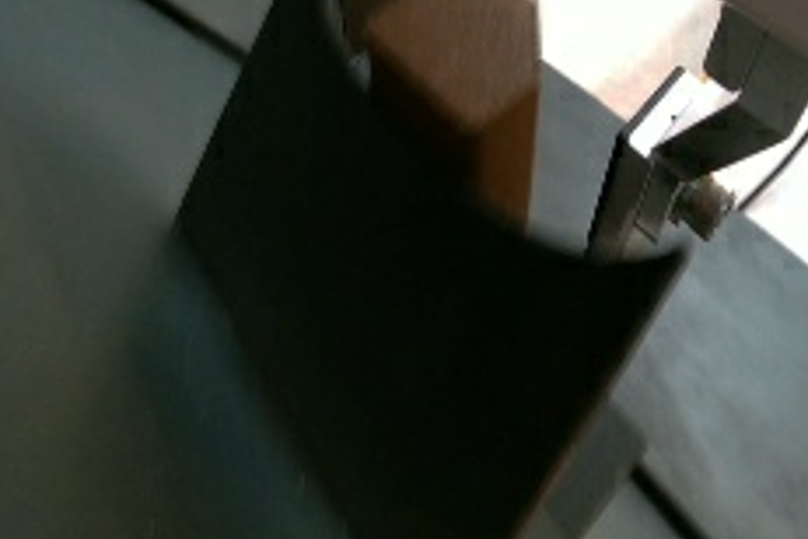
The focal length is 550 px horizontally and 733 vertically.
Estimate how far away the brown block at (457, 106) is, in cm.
12.5
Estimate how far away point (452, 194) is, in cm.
11.4
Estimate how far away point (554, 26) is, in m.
0.622
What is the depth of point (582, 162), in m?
0.431
